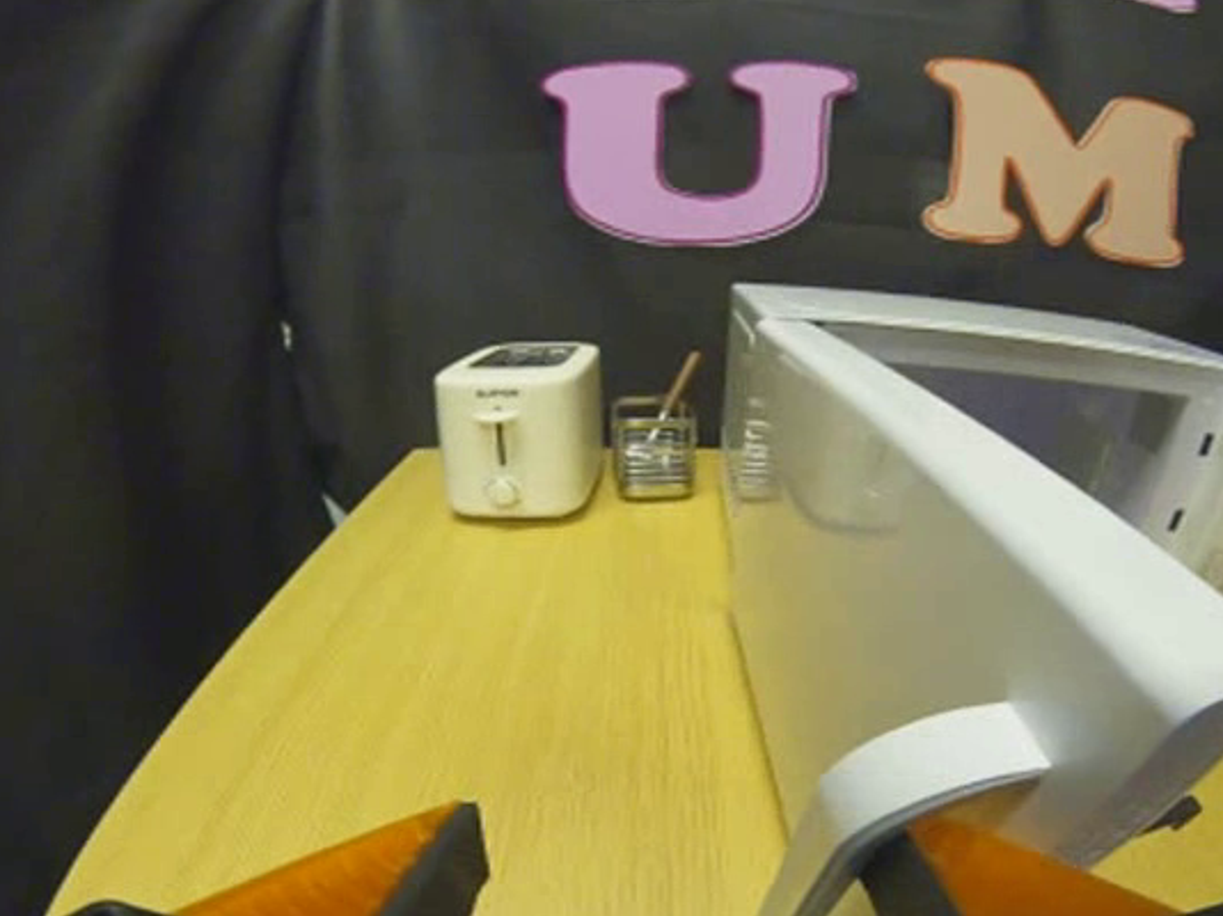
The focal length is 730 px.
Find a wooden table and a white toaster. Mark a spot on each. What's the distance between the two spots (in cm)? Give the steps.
Wooden table: pixel (491, 720), depth ≈ 37.4 cm
White toaster: pixel (516, 427), depth ≈ 56.5 cm
Difference across the image ≈ 21.7 cm
Depth difference = 56.5 − 37.4 = 19.1 cm
Total distance = √(difference across the image² + depth difference²) = √(21.7² + 19.1²) = 28.9 cm
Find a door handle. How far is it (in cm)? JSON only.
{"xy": [892, 811], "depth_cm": 11.8}
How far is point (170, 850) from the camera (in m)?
0.258
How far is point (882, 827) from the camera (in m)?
0.121
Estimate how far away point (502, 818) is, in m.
0.312
